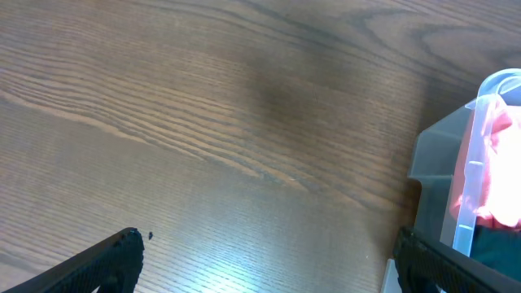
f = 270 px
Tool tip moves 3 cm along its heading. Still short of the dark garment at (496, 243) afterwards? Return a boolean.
True

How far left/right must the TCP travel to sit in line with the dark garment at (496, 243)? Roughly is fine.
0.17 m right

